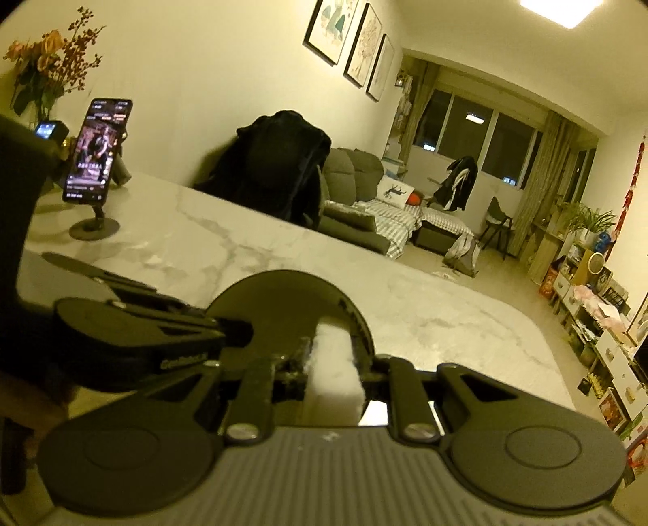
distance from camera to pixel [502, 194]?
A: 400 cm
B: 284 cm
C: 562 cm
A
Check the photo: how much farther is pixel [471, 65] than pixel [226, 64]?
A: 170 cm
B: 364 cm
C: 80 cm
A
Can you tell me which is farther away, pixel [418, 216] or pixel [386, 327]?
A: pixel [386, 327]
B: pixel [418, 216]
B
